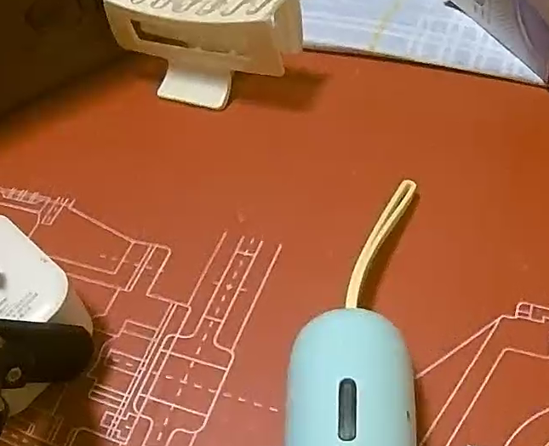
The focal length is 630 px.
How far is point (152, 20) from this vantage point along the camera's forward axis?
256mm

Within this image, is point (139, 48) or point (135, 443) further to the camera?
point (139, 48)

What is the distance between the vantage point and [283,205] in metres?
0.228

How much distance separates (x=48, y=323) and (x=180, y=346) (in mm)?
43

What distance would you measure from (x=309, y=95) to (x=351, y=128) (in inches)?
1.12

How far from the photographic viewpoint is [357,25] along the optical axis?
11.41 inches

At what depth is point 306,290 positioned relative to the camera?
8.00 inches

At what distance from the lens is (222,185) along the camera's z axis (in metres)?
0.238

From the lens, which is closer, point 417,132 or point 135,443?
point 135,443

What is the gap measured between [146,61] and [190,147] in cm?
7.3

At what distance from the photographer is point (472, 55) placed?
26.8cm

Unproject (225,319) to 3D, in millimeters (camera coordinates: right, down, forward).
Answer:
(-16, 30, 200)

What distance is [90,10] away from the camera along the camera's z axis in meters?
0.275

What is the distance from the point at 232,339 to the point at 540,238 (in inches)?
4.29

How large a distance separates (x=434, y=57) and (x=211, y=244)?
132 mm

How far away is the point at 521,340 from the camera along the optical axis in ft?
0.593

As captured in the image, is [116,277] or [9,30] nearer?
[116,277]

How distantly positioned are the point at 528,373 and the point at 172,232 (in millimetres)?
129

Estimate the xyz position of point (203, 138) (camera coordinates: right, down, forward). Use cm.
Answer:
(-2.9, -3.5, 25.7)

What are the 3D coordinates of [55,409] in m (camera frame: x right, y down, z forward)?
(-0.070, 0.056, 0.187)

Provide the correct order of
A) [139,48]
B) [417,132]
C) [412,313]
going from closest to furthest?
1. [412,313]
2. [417,132]
3. [139,48]

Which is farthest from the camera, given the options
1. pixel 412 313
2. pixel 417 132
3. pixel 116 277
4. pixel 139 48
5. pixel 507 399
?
pixel 139 48

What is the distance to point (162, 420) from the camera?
180 millimetres
